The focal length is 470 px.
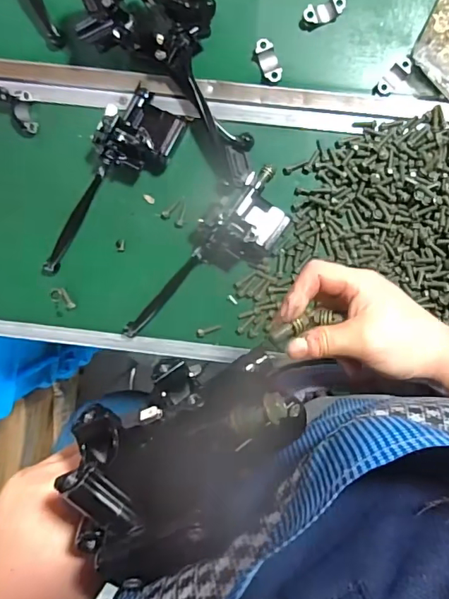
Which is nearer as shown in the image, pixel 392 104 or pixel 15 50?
pixel 392 104

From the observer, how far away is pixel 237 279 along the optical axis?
0.526 metres

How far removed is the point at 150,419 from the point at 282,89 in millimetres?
368

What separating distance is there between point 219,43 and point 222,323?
305 mm

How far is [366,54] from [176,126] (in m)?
0.213

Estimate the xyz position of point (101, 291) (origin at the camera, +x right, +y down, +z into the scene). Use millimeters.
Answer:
(-137, -13, 562)

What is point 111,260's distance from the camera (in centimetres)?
55.2

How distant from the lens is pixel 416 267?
0.469 metres

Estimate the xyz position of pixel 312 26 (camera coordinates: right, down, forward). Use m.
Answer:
(0.092, -0.288, 0.458)

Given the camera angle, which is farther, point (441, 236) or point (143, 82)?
point (143, 82)

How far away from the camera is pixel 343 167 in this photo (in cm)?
47.3

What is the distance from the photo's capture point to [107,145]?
48.6 cm

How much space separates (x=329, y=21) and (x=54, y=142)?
32.7cm

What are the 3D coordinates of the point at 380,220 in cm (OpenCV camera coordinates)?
(16.6, -8.5, 47.0)

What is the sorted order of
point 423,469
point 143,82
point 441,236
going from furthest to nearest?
point 143,82
point 441,236
point 423,469

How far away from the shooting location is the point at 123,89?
506 mm

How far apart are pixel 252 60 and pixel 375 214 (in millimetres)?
209

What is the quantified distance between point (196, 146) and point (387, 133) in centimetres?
20.7

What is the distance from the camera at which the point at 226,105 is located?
48.8 centimetres

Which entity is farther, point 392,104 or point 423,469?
point 392,104

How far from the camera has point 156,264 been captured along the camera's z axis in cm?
54.5

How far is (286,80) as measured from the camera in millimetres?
473

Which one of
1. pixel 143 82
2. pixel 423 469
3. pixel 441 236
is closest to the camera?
pixel 423 469
